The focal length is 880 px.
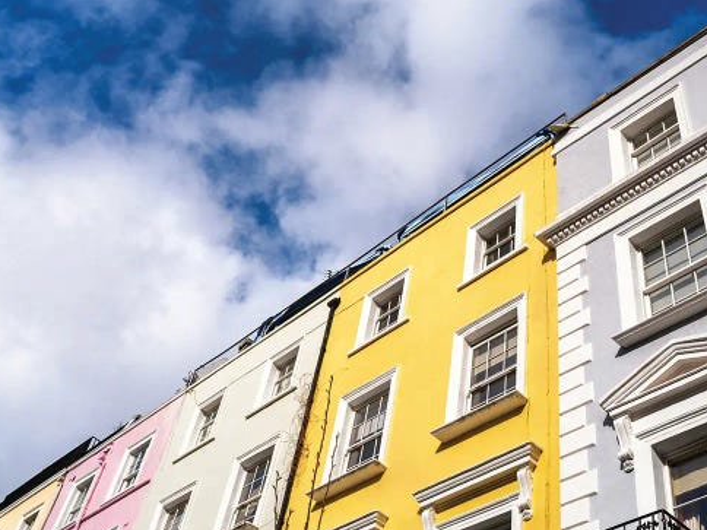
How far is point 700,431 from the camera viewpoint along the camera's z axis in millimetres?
10182

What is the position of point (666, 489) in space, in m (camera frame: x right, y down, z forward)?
(3.63, 2.61, 10.15)

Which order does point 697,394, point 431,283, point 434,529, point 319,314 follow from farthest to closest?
point 319,314 → point 431,283 → point 434,529 → point 697,394

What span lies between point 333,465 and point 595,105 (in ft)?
28.1

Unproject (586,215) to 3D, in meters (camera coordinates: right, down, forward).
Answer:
(3.93, -0.84, 14.74)

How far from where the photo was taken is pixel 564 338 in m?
13.2

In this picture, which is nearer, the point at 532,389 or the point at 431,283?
the point at 532,389

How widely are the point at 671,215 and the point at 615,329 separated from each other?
2.12m

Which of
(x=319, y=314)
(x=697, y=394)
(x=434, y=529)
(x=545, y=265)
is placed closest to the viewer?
(x=697, y=394)

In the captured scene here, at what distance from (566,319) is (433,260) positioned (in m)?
5.29

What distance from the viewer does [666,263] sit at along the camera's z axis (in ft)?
42.8

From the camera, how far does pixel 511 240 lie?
56.2 ft

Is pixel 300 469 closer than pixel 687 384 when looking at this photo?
No

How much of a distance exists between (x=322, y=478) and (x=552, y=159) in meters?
7.53

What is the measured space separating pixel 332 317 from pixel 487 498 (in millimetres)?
9035

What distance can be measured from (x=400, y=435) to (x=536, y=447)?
3462 millimetres

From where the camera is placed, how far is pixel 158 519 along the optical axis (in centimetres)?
2084

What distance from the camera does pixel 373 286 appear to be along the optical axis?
2001 cm

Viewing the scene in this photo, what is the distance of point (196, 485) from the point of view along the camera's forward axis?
2030cm

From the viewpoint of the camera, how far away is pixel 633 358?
467 inches

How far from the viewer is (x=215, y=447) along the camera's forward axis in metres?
21.0

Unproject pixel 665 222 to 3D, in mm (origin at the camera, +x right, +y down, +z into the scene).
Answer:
(4781, -648, 13350)

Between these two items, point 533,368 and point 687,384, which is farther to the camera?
point 533,368
